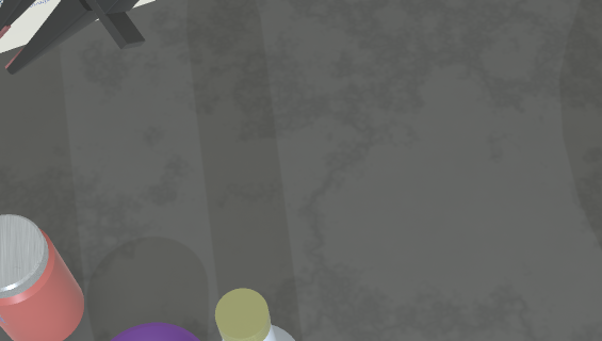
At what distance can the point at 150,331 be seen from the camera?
77.1cm

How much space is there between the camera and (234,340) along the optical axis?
0.555 meters

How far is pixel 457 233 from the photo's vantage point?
0.830 metres

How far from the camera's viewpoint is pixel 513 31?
93.1 cm

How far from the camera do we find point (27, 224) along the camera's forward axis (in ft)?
2.380

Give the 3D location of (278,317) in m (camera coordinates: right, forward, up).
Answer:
(-0.018, 0.802, -0.118)

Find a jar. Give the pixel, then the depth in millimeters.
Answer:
(21, 280), 704 millimeters

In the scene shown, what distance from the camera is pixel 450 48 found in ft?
3.034

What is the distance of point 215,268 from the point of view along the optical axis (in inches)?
32.55

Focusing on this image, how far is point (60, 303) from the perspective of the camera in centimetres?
75.8
